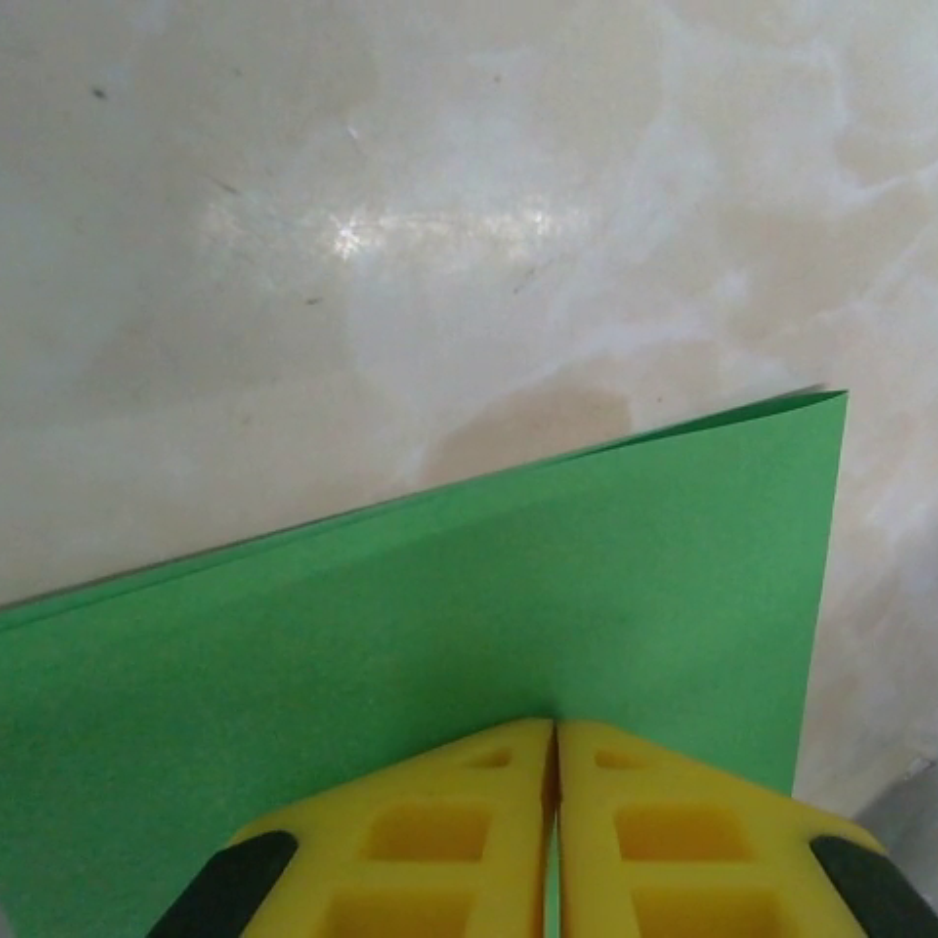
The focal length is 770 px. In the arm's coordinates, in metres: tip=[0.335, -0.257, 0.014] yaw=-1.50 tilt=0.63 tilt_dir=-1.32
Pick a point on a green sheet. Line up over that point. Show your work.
Green sheet: pixel (628, 585)
Going straight down, the gripper lands at: (550, 756)
Error right in the picture ≈ 0.010 m
Error up in the picture ≈ 0.021 m
Picture right, in the arm's axes = (cos(yaw), sin(yaw)) = (cos(-1.50), sin(-1.50)) = (0.071, -0.997)
Picture up, in the arm's axes = (-sin(yaw), cos(yaw)) = (0.997, 0.071)
Move = error right * picture right + error up * picture up = 0.010 * (0.071, -0.997) + 0.021 * (0.997, 0.071) = (0.022, -0.008) m
Target = tip + move = (0.335, -0.257) + (0.022, -0.008) = (0.357, -0.265) m
Distance to move = sqrt(0.022^2 + (-0.008)^2) = 0.023 m
Lined up before the move (within 0.02 m)? 0.023 >= 0.02, so no
